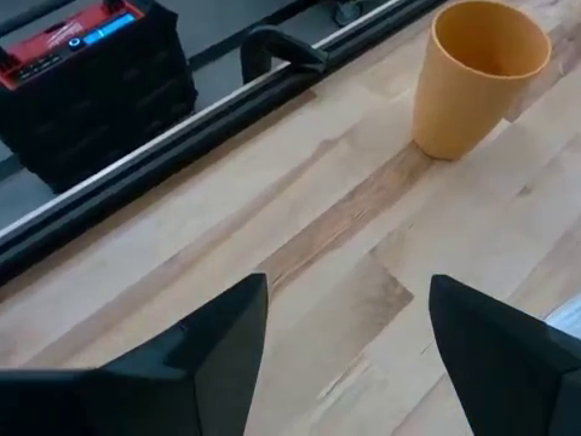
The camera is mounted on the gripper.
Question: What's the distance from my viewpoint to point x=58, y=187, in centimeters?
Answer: Its depth is about 115.3 cm.

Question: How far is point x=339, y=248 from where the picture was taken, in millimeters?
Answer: Around 291 mm.

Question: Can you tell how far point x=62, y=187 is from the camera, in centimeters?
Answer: Depth: 116.3 cm.

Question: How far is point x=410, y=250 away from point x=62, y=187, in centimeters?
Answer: About 115.5 cm.

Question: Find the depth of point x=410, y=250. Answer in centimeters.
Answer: About 28.9 cm from the camera.

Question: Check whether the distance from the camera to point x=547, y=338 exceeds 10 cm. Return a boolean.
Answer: false

